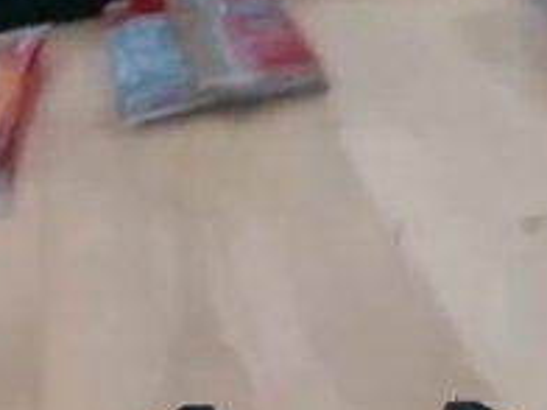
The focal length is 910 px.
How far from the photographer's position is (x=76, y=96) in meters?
0.488

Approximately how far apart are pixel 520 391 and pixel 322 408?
60 mm

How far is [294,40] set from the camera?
49.2 centimetres

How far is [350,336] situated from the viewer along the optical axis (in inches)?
11.91

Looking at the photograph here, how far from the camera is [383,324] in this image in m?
0.306

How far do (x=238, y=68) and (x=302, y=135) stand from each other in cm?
6.4

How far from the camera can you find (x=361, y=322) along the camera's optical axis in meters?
0.308

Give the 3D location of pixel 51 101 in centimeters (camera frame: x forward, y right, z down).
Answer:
(48.5, -11.9, -5.4)

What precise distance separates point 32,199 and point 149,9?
189 millimetres

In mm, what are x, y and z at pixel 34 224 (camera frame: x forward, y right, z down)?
(383, -102, 9)

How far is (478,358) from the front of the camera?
0.943ft

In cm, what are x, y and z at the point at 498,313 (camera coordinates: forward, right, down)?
(30.5, 7.5, 3.7)

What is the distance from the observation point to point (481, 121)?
1.369 ft

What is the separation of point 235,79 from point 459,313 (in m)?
0.196

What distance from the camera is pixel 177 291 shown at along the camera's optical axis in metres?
0.333

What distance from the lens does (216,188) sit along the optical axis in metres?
0.392

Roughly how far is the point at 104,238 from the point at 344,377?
5.08 inches

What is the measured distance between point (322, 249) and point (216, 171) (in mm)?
79
